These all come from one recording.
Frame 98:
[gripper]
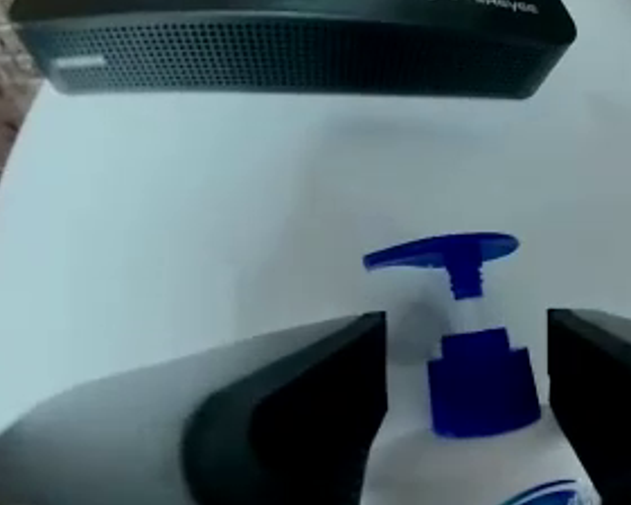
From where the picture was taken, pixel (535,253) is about 119 mm away.
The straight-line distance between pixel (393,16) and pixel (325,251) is 87 mm.
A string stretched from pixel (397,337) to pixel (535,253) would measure 64 mm.
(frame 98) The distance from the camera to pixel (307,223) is 130 mm.
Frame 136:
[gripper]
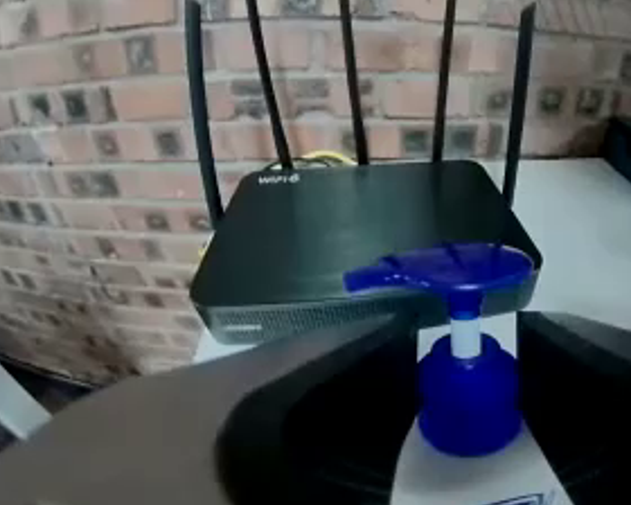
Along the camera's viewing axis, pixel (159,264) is 624 mm out.
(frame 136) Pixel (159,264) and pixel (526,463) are 597 mm apart.
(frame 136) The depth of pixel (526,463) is 162 mm.
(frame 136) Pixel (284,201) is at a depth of 311 mm.
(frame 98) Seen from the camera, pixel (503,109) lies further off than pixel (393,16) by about 37 mm.
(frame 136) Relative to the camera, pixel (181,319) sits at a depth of 720 mm.
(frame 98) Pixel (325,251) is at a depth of 127 mm.
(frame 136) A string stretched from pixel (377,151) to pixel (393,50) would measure 132 mm.
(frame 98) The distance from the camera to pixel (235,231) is 131 mm.
